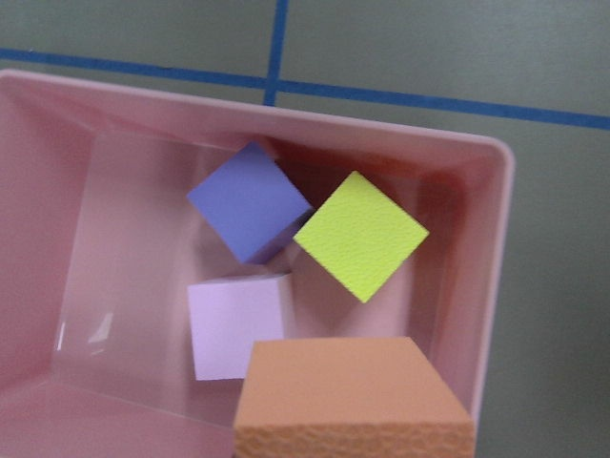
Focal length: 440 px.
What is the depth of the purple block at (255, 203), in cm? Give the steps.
True span ≈ 6.0 cm
Endpoints: (218, 234), (287, 178)
Span in pixels = √((287 − 218)² + (234 − 178)²) = 89 px
Depth = focal length × true span ÷ span in pixels = 440 × 6.0 ÷ 89 = 29.7 cm
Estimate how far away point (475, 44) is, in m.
0.339
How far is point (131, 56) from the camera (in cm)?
37.8
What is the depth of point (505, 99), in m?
0.333
